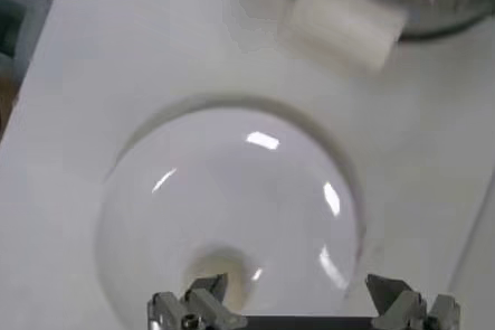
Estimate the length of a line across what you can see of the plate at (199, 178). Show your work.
Physical span ≈ 30.4 cm
Opposite edges: (99, 231), (356, 198)
Span in pixels = √((356 - 99)² + (231 - 198)²) = 259 px
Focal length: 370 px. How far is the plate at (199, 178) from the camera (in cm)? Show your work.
Depth = focal length · physical span / span in pixels = 370 · 30.4 / 259 = 43.4 cm
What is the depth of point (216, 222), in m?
0.458
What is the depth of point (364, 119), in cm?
47.9
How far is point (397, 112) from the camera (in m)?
0.485
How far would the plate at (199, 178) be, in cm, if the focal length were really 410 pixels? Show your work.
Depth = focal length · physical span / span in pixels = 410 · 30.4 / 259 = 48.1 cm
